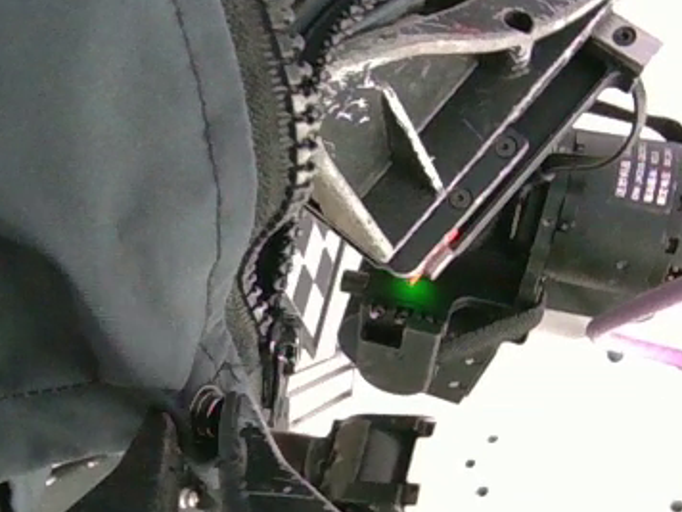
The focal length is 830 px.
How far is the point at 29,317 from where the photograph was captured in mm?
124

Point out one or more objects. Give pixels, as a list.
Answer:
- zipper teeth (305, 110)

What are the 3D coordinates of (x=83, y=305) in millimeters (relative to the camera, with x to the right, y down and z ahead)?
(-40, 8, 123)

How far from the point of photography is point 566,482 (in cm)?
47.3

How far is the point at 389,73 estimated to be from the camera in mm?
186

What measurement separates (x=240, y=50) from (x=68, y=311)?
49 millimetres

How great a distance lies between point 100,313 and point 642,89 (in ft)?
0.639

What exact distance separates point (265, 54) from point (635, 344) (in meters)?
0.266

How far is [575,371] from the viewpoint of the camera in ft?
1.263

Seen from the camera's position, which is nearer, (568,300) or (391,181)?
(391,181)

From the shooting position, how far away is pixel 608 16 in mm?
248

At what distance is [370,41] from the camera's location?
17.1 cm

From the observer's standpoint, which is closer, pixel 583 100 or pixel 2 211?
pixel 2 211

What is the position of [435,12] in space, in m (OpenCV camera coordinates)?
(0.022, -0.059, 0.213)

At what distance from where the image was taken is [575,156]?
30.4 centimetres

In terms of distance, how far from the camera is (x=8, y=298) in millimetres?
122

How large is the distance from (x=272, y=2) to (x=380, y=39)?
42 millimetres

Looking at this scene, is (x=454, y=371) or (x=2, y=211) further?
(x=454, y=371)
